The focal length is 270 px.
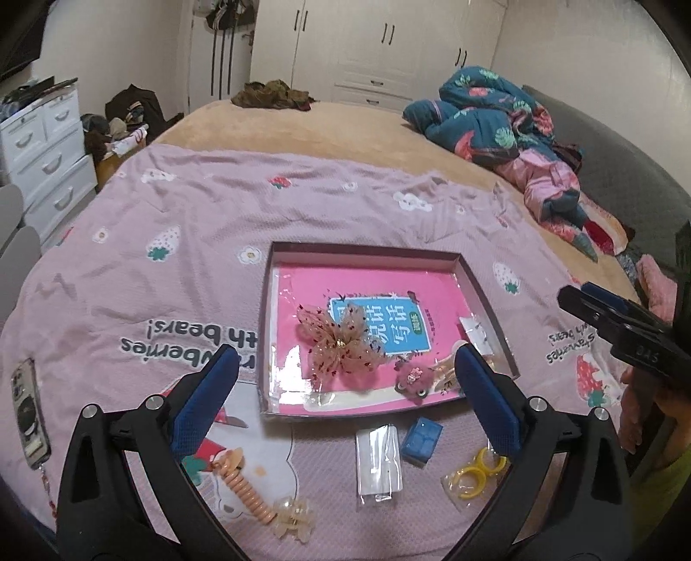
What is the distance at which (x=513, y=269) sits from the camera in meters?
0.455

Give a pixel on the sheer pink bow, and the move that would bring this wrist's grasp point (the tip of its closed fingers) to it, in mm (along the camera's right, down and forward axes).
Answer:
[341,342], offset (-4, 36, 141)

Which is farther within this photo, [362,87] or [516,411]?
[362,87]

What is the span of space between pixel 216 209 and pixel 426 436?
45.2 cm

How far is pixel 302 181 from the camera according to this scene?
1.757ft

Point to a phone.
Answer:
(26, 409)

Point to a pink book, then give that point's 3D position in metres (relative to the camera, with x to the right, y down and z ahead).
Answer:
(367, 285), at (0.032, 0.015, 0.373)

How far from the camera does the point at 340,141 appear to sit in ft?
2.688

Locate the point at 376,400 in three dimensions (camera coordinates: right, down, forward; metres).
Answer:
(0.034, 0.134, 0.261)

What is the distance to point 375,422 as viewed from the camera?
0.238 metres

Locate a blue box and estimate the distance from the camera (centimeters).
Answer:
(423,436), 21.6 centimeters

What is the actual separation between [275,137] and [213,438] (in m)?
0.825

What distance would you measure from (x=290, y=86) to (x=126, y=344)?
2.538 metres

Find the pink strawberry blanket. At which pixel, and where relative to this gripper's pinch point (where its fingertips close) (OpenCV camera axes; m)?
[194, 224], offset (-0.246, -0.118, 0.247)

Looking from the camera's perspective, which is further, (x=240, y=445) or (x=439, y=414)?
(x=439, y=414)

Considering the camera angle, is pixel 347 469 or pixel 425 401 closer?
pixel 347 469

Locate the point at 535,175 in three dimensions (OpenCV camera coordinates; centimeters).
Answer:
(74.9, -39.2, 79.8)

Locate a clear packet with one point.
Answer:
[378,462]

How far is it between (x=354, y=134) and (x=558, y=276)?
2.751ft

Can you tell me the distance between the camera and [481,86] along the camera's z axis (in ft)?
3.186

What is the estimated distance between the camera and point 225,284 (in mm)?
319

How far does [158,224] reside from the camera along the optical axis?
0.362m

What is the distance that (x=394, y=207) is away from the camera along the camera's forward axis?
0.523 metres
